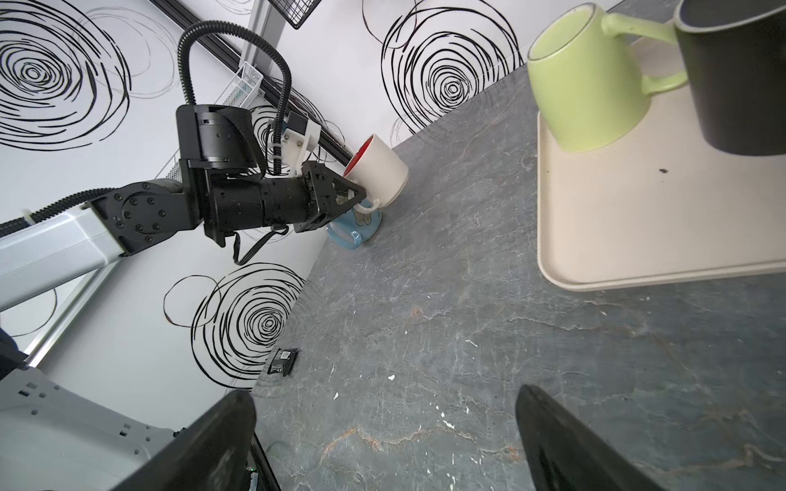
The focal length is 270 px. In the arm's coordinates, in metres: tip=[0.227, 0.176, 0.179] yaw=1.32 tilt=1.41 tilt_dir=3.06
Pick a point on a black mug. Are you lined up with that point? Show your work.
Black mug: at (708, 21)
Spot straight below the gripper: (588, 489)
Offset right in the image ≈ 0.190 m
Offset up in the image ≈ 0.156 m
Image right, in the arm's axes = (cos(yaw), sin(yaw)) = (cos(1.32), sin(1.32)) = (0.248, 0.969)
Image up, in the arm's axes = (-sin(yaw), cos(yaw)) = (-0.969, 0.248)
Move = offset right · image right + offset up · image up = 0.190 · (0.248, 0.969) + 0.156 · (-0.969, 0.248) = (-0.104, 0.223) m
New position = tip + move = (0.227, 0.176) + (-0.104, 0.223) = (0.123, 0.399) m
Length of the move = √((-0.104)² + 0.223²) = 0.246 m
Lined up (within 0.02 m)? 0.246 ≥ 0.02, so no
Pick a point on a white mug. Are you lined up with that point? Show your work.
White mug: at (375, 169)
Spot straight below the gripper: (588, 489)
Offset right in the image ≈ -0.073 m
Offset up in the image ≈ 0.342 m
Image right, in the arm's axes = (cos(yaw), sin(yaw)) = (cos(1.32), sin(1.32)) = (0.248, 0.969)
Image up, in the arm's axes = (-sin(yaw), cos(yaw)) = (-0.969, 0.248)
Move = offset right · image right + offset up · image up = -0.073 · (0.248, 0.969) + 0.342 · (-0.969, 0.248) = (-0.350, 0.014) m
New position = tip + move = (0.227, 0.176) + (-0.350, 0.014) = (-0.123, 0.190) m
Length of the move = √((-0.350)² + 0.014²) = 0.350 m
Lined up (within 0.02 m)? 0.350 ≥ 0.02, so no
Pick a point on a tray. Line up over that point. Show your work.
Tray: at (656, 208)
Spot straight below the gripper: (588, 489)
Offset right in the image ≈ 0.131 m
Offset up in the image ≈ 0.144 m
Image right, in the arm's axes = (cos(yaw), sin(yaw)) = (cos(1.32), sin(1.32)) = (0.248, 0.969)
Image up, in the arm's axes = (-sin(yaw), cos(yaw)) = (-0.969, 0.248)
Move = offset right · image right + offset up · image up = 0.131 · (0.248, 0.969) + 0.144 · (-0.969, 0.248) = (-0.107, 0.163) m
New position = tip + move = (0.227, 0.176) + (-0.107, 0.163) = (0.120, 0.339) m
Length of the move = √((-0.107)² + 0.163²) = 0.195 m
Lined up before moving (within 0.02 m)? 0.195 ≥ 0.02, so no
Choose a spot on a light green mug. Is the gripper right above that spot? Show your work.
Light green mug: at (593, 91)
Spot straight below the gripper: (588, 489)
Offset right in the image ≈ 0.156 m
Offset up in the image ≈ 0.233 m
Image right, in the arm's axes = (cos(yaw), sin(yaw)) = (cos(1.32), sin(1.32)) = (0.248, 0.969)
Image up, in the arm's axes = (-sin(yaw), cos(yaw)) = (-0.969, 0.248)
Move = offset right · image right + offset up · image up = 0.156 · (0.248, 0.969) + 0.233 · (-0.969, 0.248) = (-0.187, 0.209) m
New position = tip + move = (0.227, 0.176) + (-0.187, 0.209) = (0.040, 0.385) m
Length of the move = √((-0.187)² + 0.209²) = 0.280 m
Lined up (within 0.02 m)? 0.280 ≥ 0.02, so no
